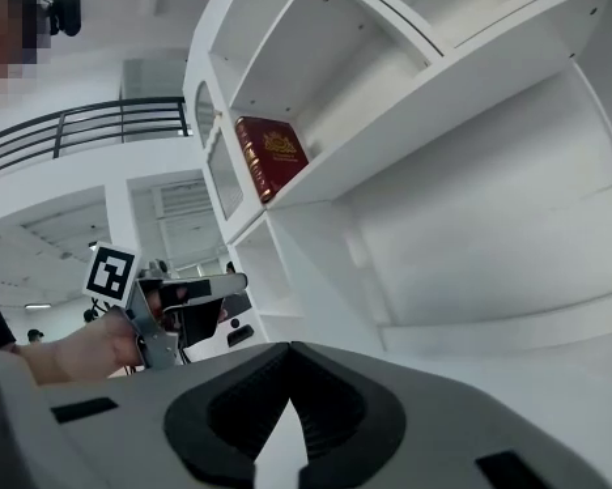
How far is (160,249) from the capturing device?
11.572ft

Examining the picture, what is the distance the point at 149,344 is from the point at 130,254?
104 millimetres

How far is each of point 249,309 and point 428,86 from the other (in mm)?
1163

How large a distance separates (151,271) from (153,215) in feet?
10.193

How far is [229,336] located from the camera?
3.108 feet

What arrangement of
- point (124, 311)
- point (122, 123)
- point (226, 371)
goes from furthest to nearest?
point (122, 123)
point (124, 311)
point (226, 371)

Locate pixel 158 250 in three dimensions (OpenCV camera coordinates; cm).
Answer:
(-309.2, 12.4, 353.6)

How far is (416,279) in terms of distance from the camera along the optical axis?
1.642ft

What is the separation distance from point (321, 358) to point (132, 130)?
3.079 m

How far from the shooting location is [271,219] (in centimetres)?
44.2

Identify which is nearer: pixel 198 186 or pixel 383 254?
pixel 383 254

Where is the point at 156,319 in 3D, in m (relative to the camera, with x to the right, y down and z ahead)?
(-0.160, 0.082, 0.172)

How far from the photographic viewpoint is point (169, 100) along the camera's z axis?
1977 mm

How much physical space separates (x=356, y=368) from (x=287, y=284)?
0.660m

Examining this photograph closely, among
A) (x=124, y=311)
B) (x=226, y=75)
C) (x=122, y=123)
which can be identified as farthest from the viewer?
(x=122, y=123)

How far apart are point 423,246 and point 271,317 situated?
0.517 meters

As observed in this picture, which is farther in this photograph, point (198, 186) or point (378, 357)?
point (198, 186)

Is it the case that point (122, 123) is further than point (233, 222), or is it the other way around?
point (122, 123)

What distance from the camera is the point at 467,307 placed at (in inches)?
16.08

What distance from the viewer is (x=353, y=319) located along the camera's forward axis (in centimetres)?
51.3

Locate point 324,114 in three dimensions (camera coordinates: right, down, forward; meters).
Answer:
(0.062, -0.390, 0.532)

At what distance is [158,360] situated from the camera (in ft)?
0.560

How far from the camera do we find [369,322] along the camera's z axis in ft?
1.803
